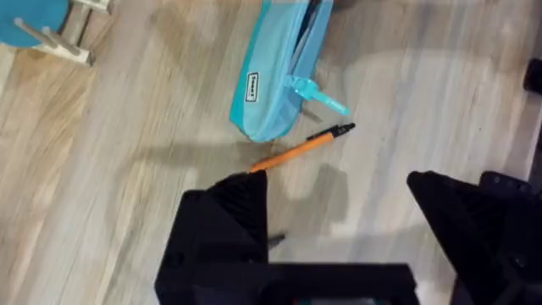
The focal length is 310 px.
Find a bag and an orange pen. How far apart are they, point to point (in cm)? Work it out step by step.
Bag: pixel (275, 85), depth ≈ 30.0 cm
Orange pen: pixel (324, 136), depth ≈ 38.9 cm
Difference across the image ≈ 7.8 cm
Depth difference = 38.9 - 30.0 = 8.9 cm
Distance = √(difference across the image² + depth difference²) = √(7.8² + 8.9²) = 11.8 cm
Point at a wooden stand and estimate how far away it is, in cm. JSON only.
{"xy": [59, 45], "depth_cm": 31.9}
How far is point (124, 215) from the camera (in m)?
0.37
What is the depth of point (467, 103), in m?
0.42
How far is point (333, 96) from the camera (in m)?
0.40
